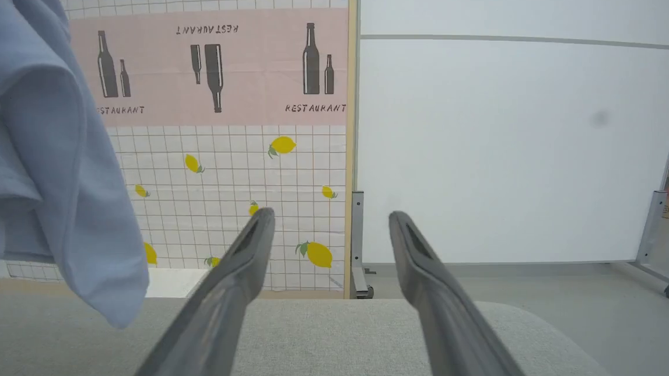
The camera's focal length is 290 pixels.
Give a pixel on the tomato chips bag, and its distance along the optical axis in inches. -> I don't see any tomato chips bag in this image.
